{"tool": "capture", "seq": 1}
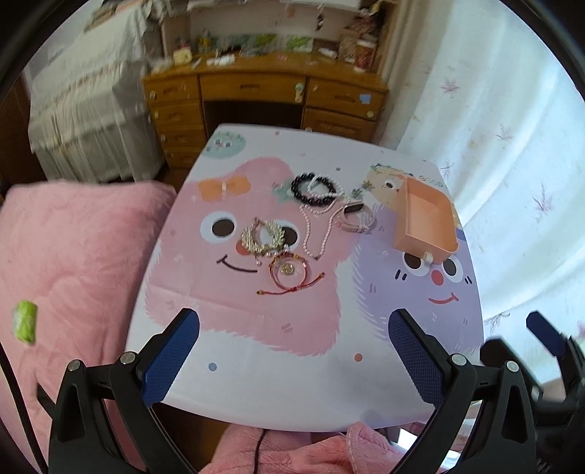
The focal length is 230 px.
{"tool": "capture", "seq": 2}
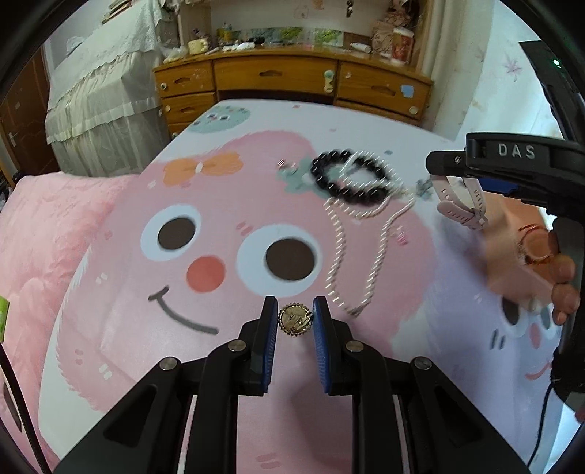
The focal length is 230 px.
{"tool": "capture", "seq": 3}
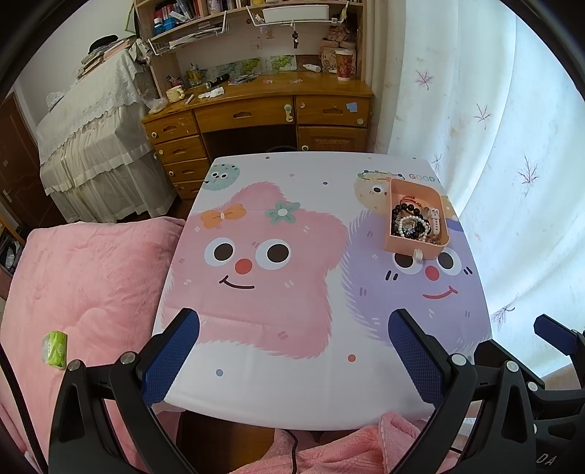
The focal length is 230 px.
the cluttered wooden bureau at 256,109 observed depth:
34.8 in
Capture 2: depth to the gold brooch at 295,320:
4.8 in
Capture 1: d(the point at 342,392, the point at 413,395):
5.1 in
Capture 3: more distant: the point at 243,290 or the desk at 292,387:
the point at 243,290
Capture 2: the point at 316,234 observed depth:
7.7 in
